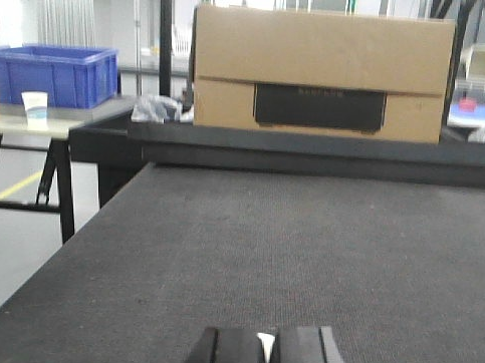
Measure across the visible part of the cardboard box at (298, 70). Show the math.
Real size ≈ 48.6 cm
Edge pixels: (191, 63), (449, 82)
Apparent size = √((449 - 191)² + (82 - 63)²) = 259 px
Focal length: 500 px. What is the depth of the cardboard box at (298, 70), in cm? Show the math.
Distance = focal length × real size / apparent size = 500 × 48.6 / 259 = 93.8 cm
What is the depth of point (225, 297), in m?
0.464
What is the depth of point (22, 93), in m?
1.408
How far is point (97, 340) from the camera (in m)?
0.389
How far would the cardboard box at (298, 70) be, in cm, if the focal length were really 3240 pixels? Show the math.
Distance = focal length × real size / apparent size = 3240 × 48.6 / 259 = 608.0 cm
